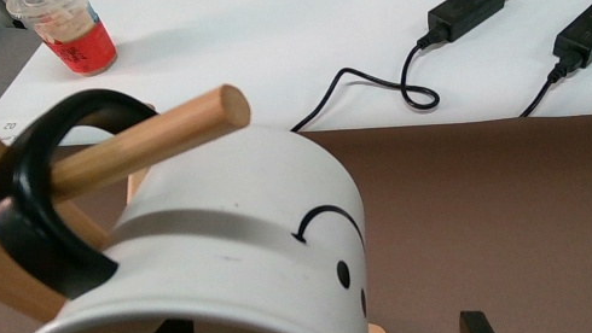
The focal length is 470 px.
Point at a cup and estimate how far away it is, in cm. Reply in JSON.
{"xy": [62, 17], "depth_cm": 61.1}
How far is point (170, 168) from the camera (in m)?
0.144
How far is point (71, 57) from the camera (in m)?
0.650
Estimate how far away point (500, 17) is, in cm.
63.6
